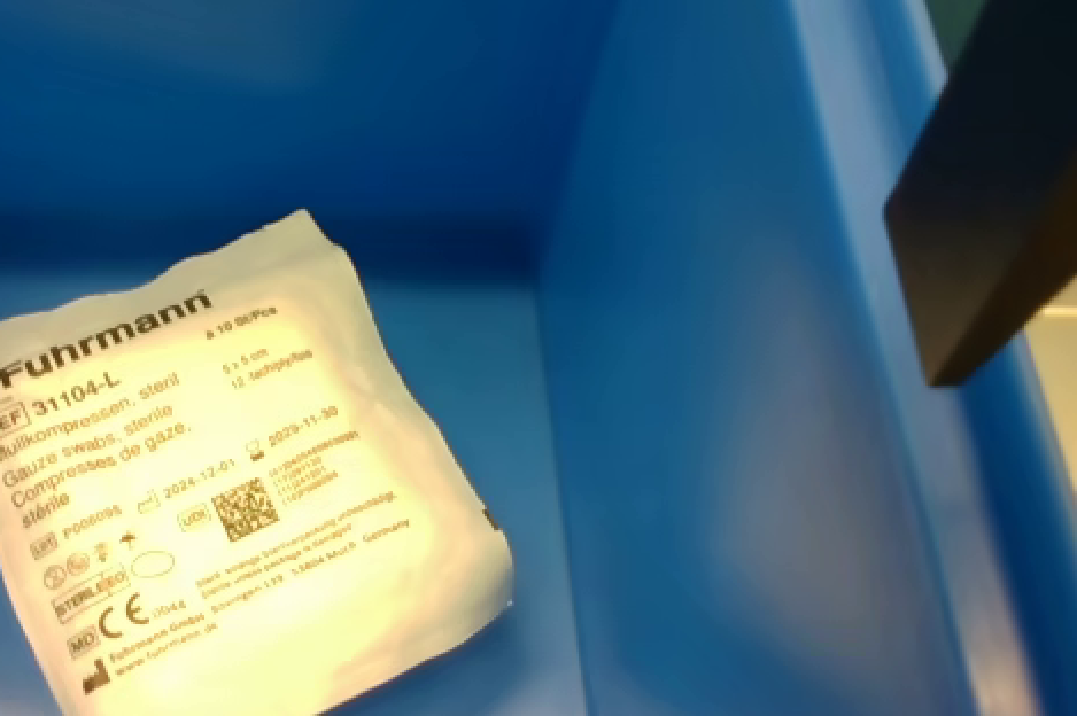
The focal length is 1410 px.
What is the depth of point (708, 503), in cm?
18.4
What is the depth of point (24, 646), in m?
0.23
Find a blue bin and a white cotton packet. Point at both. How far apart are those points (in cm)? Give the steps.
Blue bin: at (593, 74), depth ≈ 22.8 cm
White cotton packet: at (237, 528), depth ≈ 22.1 cm
Difference across the image ≈ 9.2 cm
Depth difference = 22.8 - 22.1 = 0.7 cm
Total distance = √(difference across the image² + depth difference²) = √(9.2² + 0.7²) = 9.2 cm
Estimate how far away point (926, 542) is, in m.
0.13
